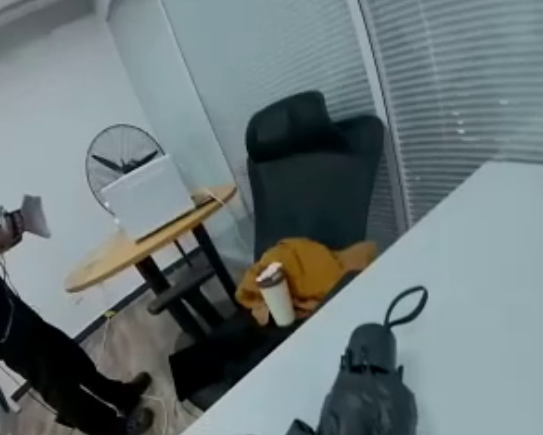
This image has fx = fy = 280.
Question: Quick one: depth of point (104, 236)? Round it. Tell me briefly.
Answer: 251 cm or so.

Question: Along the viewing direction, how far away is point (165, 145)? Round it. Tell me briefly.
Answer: Approximately 249 cm.

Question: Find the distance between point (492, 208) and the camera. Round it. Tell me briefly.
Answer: 39 cm from the camera.

